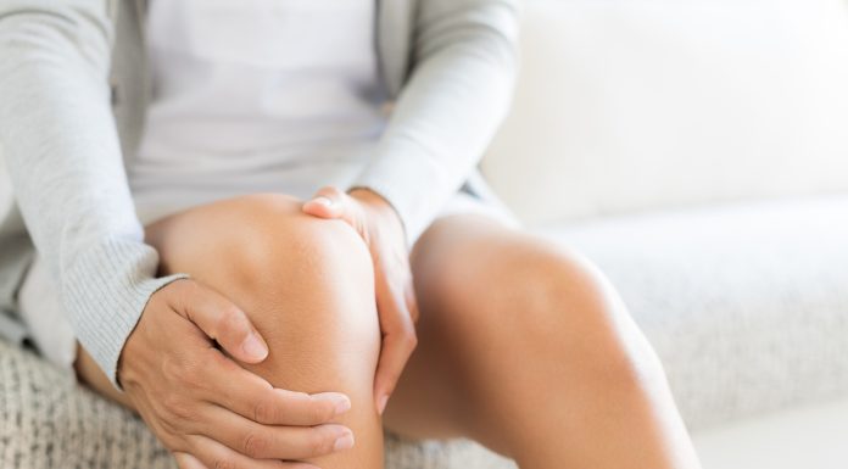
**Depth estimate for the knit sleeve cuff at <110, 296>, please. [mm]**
883 mm

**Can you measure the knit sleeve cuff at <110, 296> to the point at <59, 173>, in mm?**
113 mm

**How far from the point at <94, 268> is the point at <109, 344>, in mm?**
51 mm

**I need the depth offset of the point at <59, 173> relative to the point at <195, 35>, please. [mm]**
-169 mm

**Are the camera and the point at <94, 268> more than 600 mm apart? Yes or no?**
yes

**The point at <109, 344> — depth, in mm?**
887 mm

